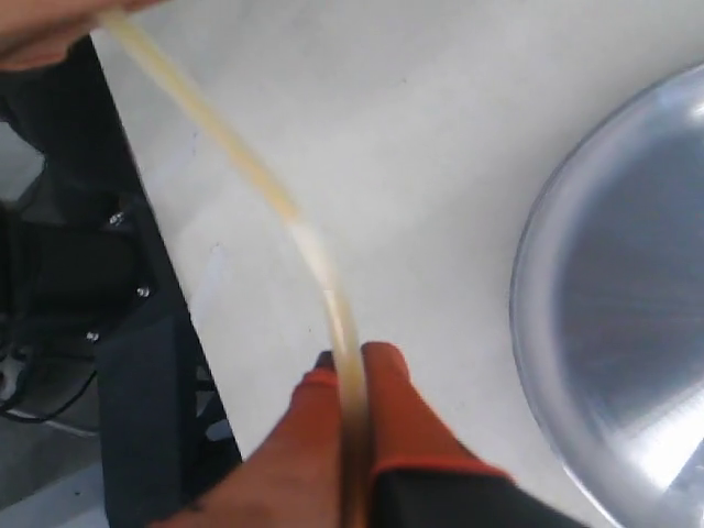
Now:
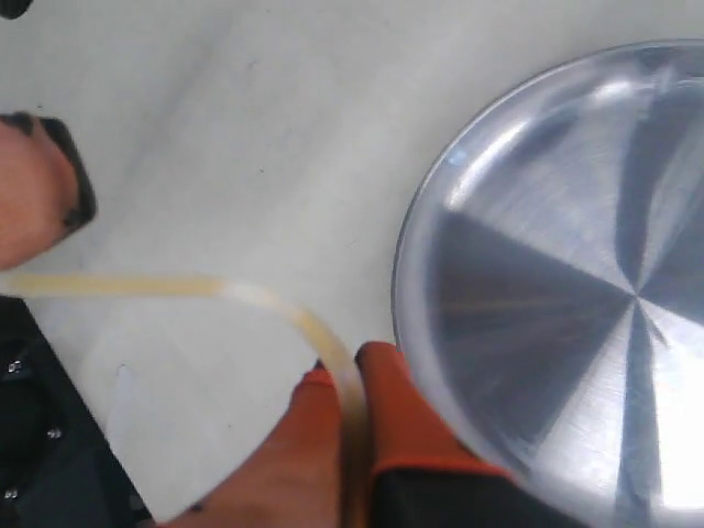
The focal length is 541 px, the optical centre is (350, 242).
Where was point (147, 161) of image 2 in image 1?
[281, 47]
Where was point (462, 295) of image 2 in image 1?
[594, 267]
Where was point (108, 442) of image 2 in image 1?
[190, 314]
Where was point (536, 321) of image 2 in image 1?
[672, 316]
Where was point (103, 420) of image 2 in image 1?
[189, 291]
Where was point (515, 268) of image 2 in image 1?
[665, 254]
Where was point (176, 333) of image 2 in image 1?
[275, 229]
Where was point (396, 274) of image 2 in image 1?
[526, 227]
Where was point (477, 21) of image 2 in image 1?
out of view
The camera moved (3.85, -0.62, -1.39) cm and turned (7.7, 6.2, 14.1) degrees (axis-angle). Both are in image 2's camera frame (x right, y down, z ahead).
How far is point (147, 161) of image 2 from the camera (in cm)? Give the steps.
Match in image 1: (281, 47)
Lens distortion: small
Without the rotation = (281, 47) rotated by (-7.7, -6.2, -14.1) degrees = (188, 151)
Disparity in x = 188 - 147 = 41 px
Pixels from centre = 188 - 350 = -162 px
Depth = (focal length * move right - pixels from centre * move ahead) / disparity = (541 * 3.85 - (-162) * (-1.39)) / 41 = (2082.85 - 225.18) / 41 = 1857.67 / 41 = 45.3 cm
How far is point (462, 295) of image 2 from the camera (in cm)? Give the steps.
Match in image 1: (594, 267)
Lens distortion: small
Without the rotation = (594, 267) rotated by (-7.7, -6.2, -14.1) degrees = (536, 286)
Disparity in x = 536 - 462 = 74 px
Pixels from centre = 536 - 350 = 186 px
Depth = (focal length * move right - pixels from centre * move ahead) / disparity = (541 * 3.85 - 186 * (-1.39)) / 74 = (2082.85 - (-258.54)) / 74 = 2341.39 / 74 = 31.6 cm
